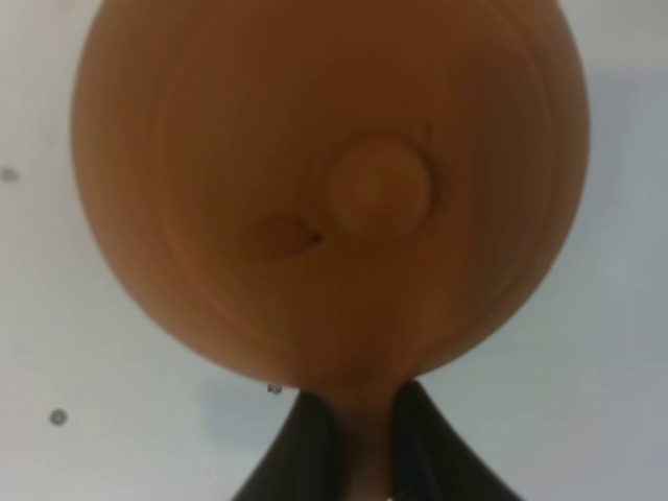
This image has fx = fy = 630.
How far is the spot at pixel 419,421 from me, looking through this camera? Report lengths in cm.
~9.8cm.
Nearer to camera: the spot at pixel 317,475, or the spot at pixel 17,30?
The spot at pixel 317,475.
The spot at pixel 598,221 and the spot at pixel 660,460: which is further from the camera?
The spot at pixel 660,460.
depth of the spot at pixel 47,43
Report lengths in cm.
~14.7cm.
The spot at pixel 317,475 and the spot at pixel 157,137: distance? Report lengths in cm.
~9.8cm.
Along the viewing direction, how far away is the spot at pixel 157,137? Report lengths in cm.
~15.4cm.
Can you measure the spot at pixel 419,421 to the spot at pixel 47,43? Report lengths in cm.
~12.0cm.
